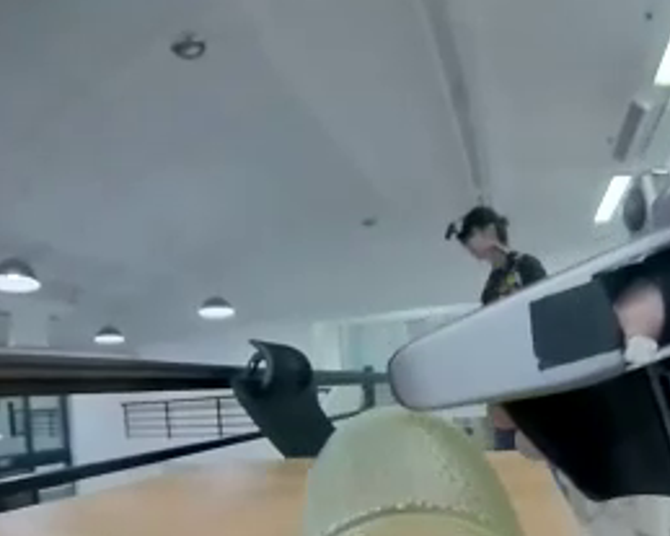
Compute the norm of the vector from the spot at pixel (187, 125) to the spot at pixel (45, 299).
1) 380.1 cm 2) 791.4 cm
1

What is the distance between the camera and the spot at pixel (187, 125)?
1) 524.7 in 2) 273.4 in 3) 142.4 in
3

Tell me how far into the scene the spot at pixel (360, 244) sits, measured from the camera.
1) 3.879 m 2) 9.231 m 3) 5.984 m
3

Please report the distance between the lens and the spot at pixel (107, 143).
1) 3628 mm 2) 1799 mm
1

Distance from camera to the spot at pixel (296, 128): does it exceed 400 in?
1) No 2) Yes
1

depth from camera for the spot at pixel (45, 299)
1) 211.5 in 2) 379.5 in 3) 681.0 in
1

